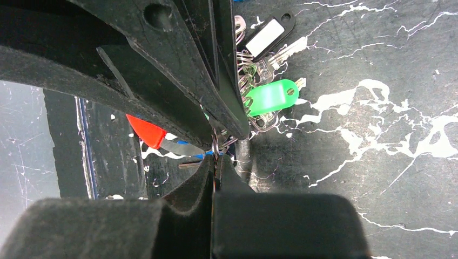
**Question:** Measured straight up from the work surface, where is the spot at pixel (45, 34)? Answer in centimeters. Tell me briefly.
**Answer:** It's 14.0 cm up.

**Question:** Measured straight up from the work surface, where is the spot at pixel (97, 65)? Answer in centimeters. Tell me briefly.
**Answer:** Its height is 12.5 cm.

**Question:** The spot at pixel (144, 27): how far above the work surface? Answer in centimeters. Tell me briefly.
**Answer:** Its height is 13.0 cm.

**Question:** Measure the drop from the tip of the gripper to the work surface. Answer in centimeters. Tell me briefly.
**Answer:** The drop is 5.3 cm.

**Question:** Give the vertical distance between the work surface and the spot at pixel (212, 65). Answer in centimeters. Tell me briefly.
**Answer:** It's 9.6 cm up.

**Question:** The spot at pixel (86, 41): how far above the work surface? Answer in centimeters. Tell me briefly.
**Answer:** It's 12.8 cm up.

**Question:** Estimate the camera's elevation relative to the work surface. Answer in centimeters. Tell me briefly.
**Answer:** The camera is at 18.9 cm.

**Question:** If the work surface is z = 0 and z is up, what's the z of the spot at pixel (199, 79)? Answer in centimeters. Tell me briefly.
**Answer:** It's 10.5 cm up.

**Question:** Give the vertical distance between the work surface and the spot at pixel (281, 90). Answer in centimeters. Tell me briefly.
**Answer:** Its height is 2.8 cm.

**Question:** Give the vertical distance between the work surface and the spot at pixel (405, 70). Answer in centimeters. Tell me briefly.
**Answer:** It's 0.0 cm up.

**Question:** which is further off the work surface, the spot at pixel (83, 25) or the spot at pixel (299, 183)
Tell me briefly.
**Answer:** It's the spot at pixel (83, 25).

